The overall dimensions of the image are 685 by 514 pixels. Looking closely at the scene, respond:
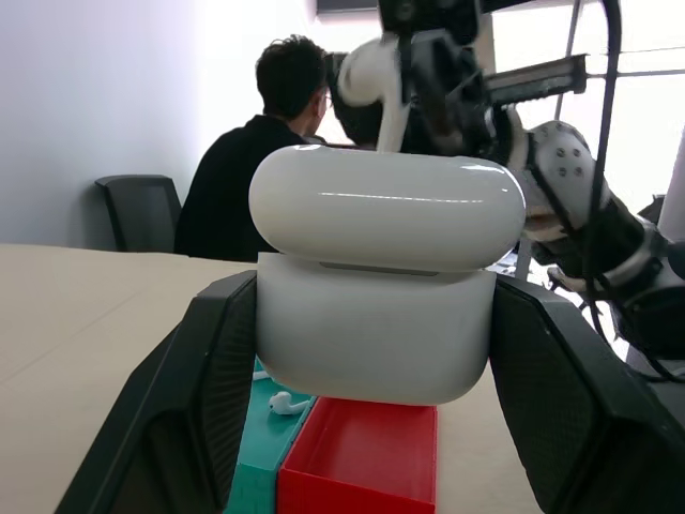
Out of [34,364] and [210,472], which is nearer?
[210,472]

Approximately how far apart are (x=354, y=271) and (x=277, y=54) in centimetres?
107.7

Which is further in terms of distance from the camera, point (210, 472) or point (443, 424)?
point (443, 424)

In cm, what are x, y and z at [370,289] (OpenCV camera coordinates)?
(0.6, 0.6, 8.5)

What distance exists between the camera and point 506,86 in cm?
17.9

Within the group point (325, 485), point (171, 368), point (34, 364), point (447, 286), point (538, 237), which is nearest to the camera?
point (171, 368)

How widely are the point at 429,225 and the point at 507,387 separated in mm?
36

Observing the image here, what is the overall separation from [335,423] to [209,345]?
0.281 metres

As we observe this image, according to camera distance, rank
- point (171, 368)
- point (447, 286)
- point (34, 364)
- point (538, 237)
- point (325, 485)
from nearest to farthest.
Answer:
point (171, 368) < point (447, 286) < point (325, 485) < point (538, 237) < point (34, 364)

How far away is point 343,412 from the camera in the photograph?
337mm

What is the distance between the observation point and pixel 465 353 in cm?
8.5

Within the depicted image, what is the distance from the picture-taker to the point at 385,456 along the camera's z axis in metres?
0.292

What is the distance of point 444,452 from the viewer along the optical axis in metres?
0.305

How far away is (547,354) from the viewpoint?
0.068 m

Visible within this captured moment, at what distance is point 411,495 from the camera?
0.833 feet

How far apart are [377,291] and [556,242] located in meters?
0.249

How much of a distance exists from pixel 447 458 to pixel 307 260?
26.7 centimetres

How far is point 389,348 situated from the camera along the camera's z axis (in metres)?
0.085

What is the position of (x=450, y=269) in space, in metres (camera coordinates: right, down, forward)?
(0.021, 0.002, 0.083)

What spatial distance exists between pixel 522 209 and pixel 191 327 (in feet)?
0.215

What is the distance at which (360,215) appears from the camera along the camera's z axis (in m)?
0.079

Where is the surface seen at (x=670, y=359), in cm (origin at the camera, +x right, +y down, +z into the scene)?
(25.1, 7.7, 31.8)
